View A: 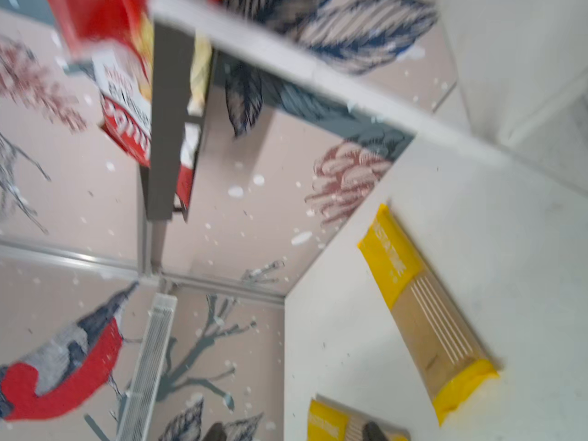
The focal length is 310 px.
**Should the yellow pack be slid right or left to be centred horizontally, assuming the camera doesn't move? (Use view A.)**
Left

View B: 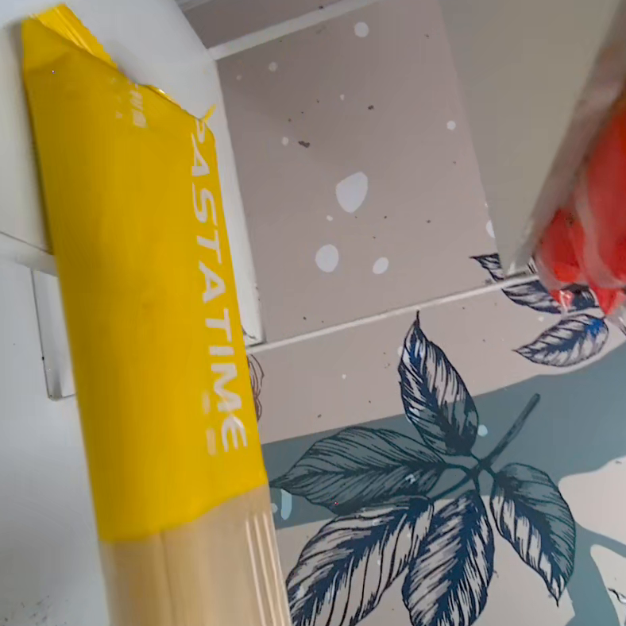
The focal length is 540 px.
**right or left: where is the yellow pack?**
Left

